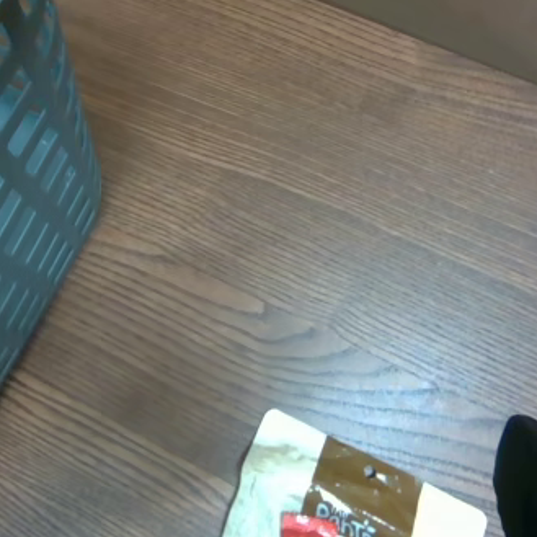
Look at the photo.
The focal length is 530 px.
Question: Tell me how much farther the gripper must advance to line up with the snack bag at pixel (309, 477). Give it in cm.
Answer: Around 18.0 centimeters to go.

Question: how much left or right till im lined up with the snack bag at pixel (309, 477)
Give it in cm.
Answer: Roughly 6.7 centimeters to the right.

